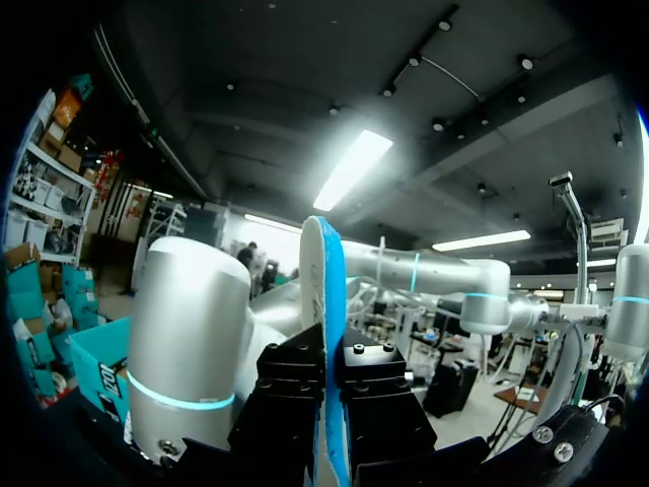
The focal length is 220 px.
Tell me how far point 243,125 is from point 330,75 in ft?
4.709

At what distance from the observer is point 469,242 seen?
3309 mm

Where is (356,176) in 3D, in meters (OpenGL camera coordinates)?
(0.274, 0.770, -2.148)

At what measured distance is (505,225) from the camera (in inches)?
118.80

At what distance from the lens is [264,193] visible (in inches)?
170.70

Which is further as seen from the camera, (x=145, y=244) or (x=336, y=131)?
(x=145, y=244)

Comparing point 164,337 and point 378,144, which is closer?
point 164,337

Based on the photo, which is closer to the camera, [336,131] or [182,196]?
[336,131]

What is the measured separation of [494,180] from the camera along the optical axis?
2.216 meters

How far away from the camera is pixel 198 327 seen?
0.364ft

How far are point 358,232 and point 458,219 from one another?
222.4 cm

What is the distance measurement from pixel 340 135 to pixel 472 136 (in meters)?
1.529

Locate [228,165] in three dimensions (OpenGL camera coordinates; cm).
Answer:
(-190.0, 156.4, -347.6)

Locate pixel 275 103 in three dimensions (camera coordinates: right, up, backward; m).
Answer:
(-0.630, 1.667, -1.989)

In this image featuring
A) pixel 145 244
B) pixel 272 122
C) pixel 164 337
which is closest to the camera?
pixel 164 337

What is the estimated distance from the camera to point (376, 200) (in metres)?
3.353

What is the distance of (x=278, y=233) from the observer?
187.22 inches

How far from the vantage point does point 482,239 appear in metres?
3.057

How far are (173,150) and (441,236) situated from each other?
5.512 metres

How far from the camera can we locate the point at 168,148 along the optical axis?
7.884 ft

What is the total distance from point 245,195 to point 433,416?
5096mm

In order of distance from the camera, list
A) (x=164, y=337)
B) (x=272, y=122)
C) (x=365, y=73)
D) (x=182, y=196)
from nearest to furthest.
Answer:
(x=164, y=337), (x=365, y=73), (x=272, y=122), (x=182, y=196)

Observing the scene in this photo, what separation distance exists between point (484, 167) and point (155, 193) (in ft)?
20.476
